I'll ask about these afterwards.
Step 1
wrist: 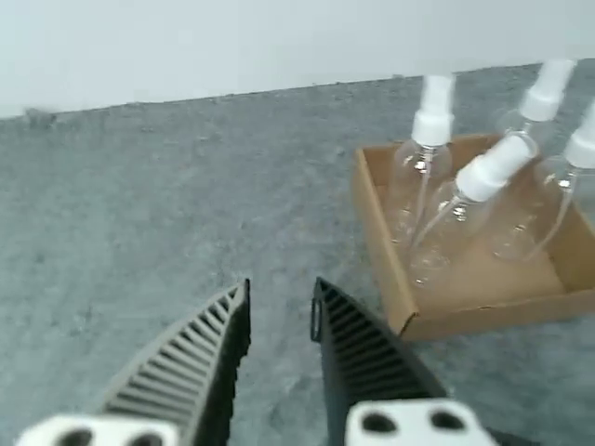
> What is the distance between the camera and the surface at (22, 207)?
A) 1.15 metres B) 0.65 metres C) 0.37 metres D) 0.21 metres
C
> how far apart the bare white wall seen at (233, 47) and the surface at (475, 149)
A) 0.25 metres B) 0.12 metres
A
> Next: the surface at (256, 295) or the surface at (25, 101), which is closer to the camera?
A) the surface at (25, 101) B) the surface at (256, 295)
B
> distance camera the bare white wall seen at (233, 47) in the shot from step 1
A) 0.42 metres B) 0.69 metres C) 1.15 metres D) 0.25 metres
A
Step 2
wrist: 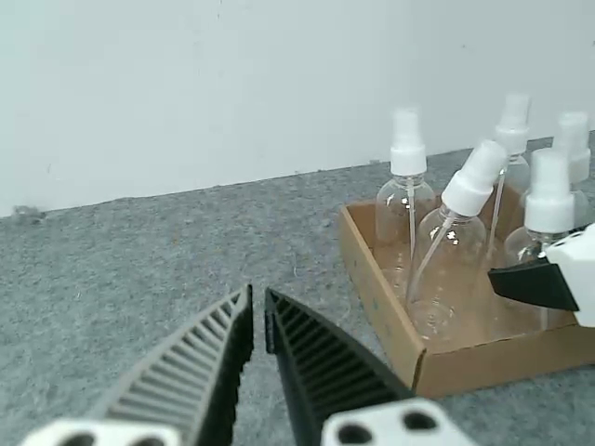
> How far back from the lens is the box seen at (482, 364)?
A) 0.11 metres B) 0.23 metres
B
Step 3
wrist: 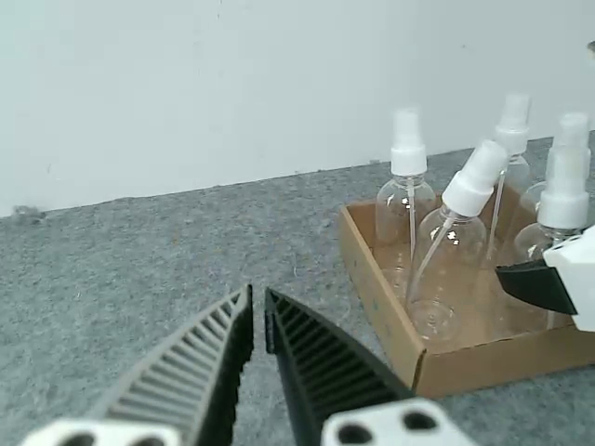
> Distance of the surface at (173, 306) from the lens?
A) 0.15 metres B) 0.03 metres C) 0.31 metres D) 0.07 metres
C
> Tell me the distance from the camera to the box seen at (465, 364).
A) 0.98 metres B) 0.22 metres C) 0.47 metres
B
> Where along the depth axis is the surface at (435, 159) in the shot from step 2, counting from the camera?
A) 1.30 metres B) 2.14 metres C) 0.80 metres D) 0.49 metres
D
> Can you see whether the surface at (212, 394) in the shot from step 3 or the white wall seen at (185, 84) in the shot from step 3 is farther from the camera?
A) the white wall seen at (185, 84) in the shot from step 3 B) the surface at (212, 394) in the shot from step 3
A
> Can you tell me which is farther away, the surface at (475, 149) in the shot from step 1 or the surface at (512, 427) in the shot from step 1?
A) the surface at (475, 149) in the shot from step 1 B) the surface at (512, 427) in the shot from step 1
A
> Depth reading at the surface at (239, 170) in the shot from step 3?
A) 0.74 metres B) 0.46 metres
B
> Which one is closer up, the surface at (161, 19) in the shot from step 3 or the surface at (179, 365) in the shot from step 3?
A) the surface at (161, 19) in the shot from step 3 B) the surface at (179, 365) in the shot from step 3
B
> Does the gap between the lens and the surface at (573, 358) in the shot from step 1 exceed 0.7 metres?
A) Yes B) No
B
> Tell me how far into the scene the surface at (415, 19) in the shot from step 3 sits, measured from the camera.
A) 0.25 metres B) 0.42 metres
B
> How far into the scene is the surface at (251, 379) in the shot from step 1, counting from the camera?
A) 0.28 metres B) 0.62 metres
A
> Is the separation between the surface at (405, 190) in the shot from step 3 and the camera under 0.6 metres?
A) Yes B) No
A
